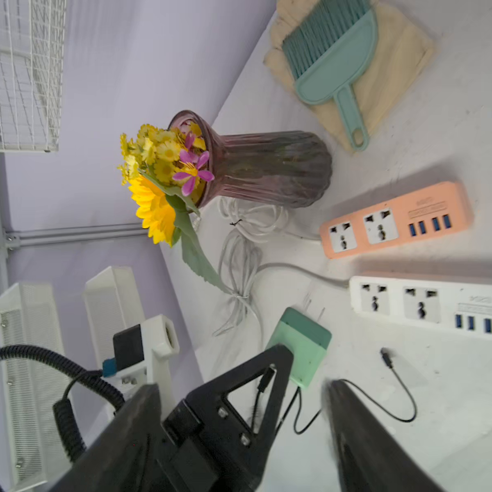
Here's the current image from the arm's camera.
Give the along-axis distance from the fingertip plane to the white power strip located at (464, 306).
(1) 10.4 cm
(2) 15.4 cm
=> 2
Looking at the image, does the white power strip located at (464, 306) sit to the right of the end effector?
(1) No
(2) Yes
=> 2
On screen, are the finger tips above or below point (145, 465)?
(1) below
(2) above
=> 2
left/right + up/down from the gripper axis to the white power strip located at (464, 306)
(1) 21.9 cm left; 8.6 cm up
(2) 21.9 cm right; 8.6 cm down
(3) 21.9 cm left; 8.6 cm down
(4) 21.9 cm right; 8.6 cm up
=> 2
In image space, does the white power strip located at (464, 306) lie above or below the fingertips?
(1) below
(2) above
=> 2
